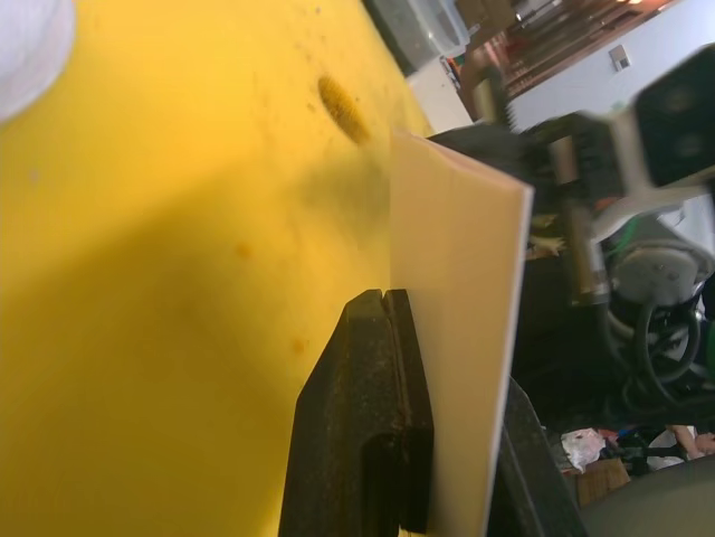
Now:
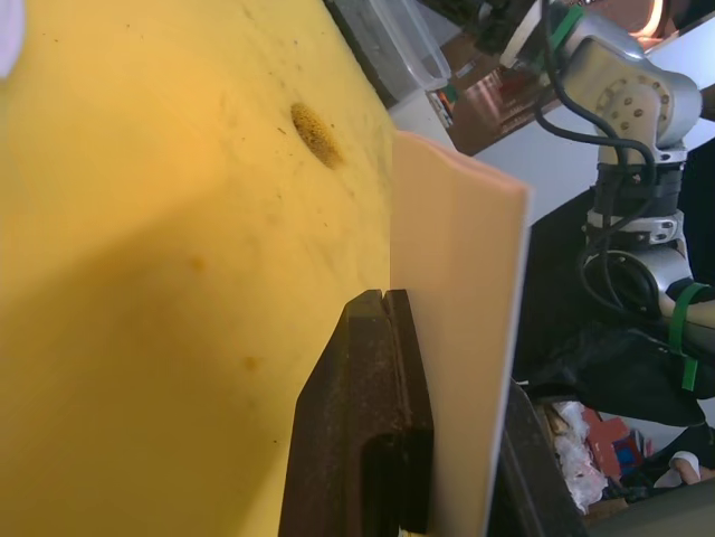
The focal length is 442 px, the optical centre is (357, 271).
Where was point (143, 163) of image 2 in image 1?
[187, 148]
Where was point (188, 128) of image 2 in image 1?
[225, 108]
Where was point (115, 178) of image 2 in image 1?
[163, 165]
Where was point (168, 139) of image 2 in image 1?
[207, 121]
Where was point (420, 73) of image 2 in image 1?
[441, 40]
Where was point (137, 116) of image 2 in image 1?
[178, 99]
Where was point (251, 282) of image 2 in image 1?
[293, 265]
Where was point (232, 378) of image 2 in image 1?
[282, 362]
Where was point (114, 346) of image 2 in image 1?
[176, 335]
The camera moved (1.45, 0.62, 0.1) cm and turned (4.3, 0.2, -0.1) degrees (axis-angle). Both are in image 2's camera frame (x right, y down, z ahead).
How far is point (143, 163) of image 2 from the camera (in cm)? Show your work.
In image 1: (187, 148)
Lens distortion: small
Corrected for the turn = (187, 148) rotated by (-4.3, -0.2, 0.1) degrees = (188, 183)
Parallax in x = 188 - 143 = 45 px
Pixels from centre = 188 - 357 = -169 px
Depth = (focal length * move right - pixels from centre * move ahead) / parallax = (442 * 1.45 - (-169) * 0.1) / 45 = (640.9 - (-16.9)) / 45 = 657.8 / 45 = 14.6 cm
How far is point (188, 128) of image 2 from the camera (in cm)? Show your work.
In image 1: (225, 108)
Lens distortion: small
Corrected for the turn = (225, 108) rotated by (-4.3, -0.2, 0.1) degrees = (227, 144)
Parallax in x = 227 - 188 = 39 px
Pixels from centre = 227 - 357 = -130 px
Depth = (focal length * move right - pixels from centre * move ahead) / parallax = (442 * 1.45 - (-130) * 0.1) / 39 = (640.9 - (-13)) / 39 = 653.9 / 39 = 16.8 cm
